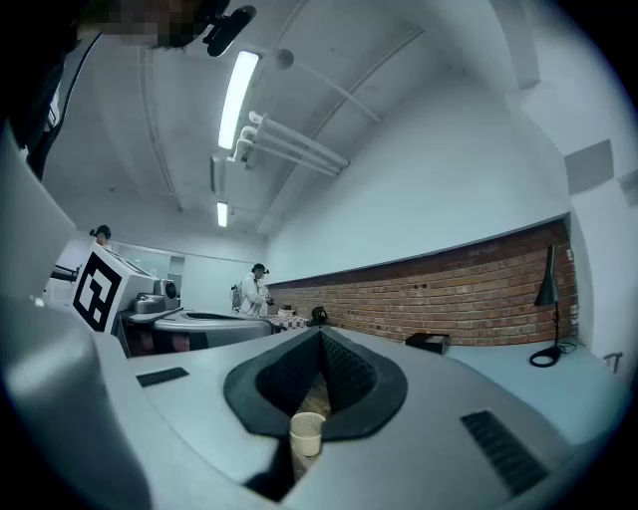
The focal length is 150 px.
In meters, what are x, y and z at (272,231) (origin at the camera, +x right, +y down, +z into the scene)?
(-1.495, -0.701, 4.547)

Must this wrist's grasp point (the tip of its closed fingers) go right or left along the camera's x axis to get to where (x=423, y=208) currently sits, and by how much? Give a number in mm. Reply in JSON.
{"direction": "right", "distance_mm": 765}

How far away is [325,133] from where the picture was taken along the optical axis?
1.67 m

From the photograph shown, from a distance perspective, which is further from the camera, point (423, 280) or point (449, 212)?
point (423, 280)

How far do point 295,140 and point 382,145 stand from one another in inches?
43.58

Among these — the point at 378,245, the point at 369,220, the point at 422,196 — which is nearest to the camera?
the point at 422,196

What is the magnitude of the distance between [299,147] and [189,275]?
4.40m

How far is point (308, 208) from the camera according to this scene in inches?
101.93

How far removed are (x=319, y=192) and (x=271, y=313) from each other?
346.4cm

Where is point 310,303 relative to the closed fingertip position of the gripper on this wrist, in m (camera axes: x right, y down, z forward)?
(-0.152, 0.742, 2.235)

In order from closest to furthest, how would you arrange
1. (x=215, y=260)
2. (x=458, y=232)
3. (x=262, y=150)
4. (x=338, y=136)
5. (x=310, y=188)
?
(x=458, y=232) → (x=338, y=136) → (x=262, y=150) → (x=310, y=188) → (x=215, y=260)

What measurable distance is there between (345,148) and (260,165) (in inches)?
48.62

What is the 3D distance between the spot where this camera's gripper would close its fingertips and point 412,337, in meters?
1.15

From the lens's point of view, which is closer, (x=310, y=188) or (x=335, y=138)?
(x=335, y=138)

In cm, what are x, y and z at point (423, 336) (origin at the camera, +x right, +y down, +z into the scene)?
(73.0, 58.6, 86.9)

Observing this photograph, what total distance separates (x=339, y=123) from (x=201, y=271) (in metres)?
4.79

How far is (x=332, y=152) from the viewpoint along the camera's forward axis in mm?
1631

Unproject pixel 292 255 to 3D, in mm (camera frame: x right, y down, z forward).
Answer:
(-544, 30, 2897)

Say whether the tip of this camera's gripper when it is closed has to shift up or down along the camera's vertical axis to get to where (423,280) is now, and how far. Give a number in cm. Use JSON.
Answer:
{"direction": "down", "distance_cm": 15.2}

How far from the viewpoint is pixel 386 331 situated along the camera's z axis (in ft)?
3.94

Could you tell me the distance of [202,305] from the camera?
3.51 m

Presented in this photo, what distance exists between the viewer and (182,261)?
11.836 ft

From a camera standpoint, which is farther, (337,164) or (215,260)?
(215,260)

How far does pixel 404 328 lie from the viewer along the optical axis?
3.510 ft

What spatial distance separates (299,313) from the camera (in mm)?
2620

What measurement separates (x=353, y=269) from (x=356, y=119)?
1804 mm

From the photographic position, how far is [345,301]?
1.71 metres
